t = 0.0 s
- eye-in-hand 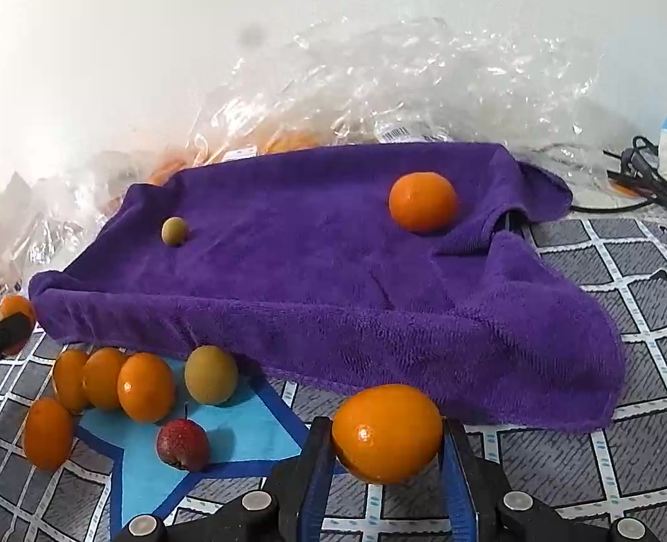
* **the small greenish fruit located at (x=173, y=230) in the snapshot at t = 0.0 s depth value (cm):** 30.3
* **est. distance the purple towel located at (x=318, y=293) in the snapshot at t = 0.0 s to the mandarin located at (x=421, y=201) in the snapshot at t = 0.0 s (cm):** 8.0
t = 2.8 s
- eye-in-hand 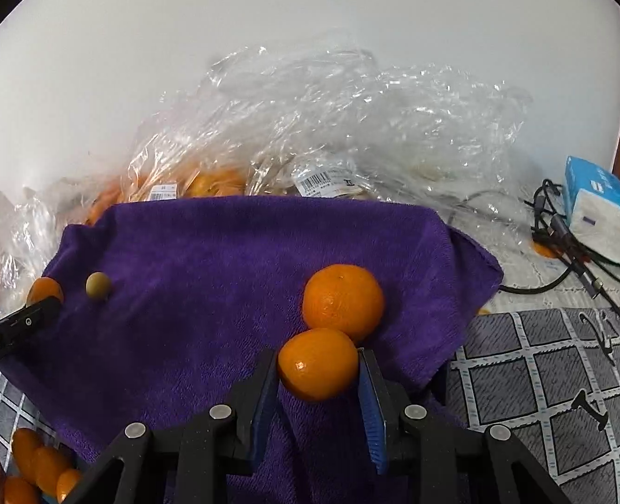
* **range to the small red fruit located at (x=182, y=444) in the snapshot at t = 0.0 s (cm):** 13.6
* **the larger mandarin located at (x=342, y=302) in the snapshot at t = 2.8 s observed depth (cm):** 13.1
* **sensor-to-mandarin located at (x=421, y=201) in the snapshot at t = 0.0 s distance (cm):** 21.8
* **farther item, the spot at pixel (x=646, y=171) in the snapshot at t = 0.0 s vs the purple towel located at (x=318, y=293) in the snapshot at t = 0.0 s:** spot at pixel (x=646, y=171) in the snapshot at t = 0.0 s
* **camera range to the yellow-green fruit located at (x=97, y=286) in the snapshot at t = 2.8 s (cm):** 19.1
